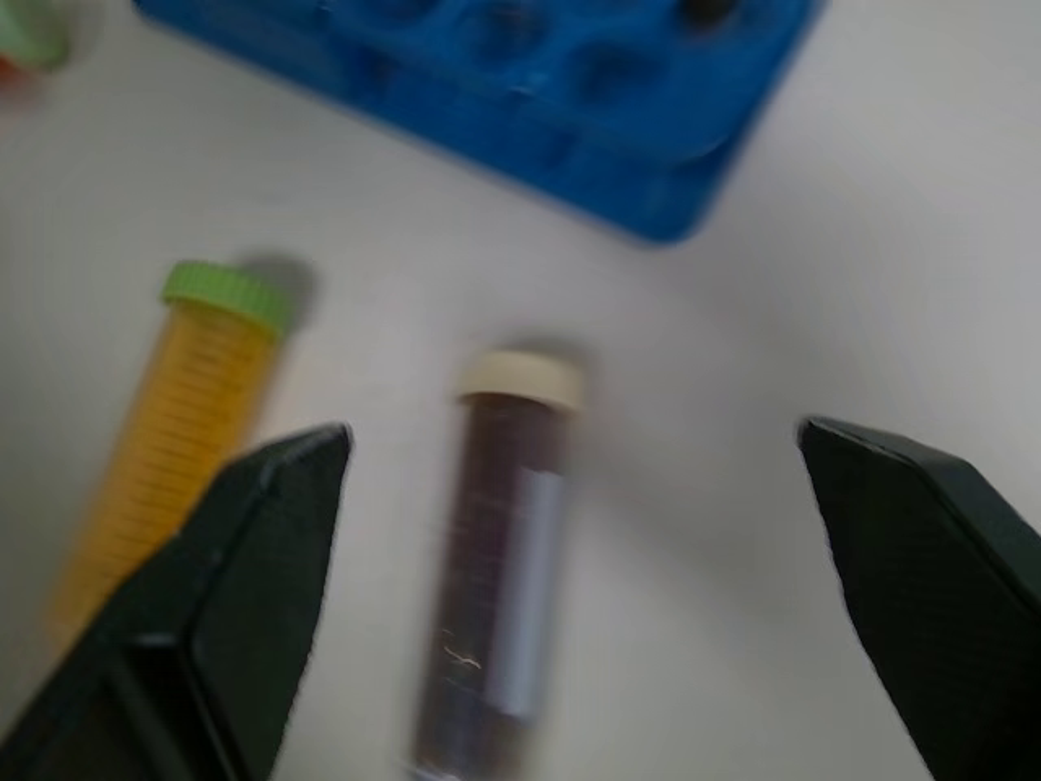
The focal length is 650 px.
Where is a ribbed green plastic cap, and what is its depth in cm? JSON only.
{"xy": [225, 288], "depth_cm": 18.7}
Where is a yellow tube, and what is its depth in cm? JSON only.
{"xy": [204, 383], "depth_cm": 18.7}
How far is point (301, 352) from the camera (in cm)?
20.7
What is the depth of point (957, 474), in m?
0.071
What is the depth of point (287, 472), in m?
0.076
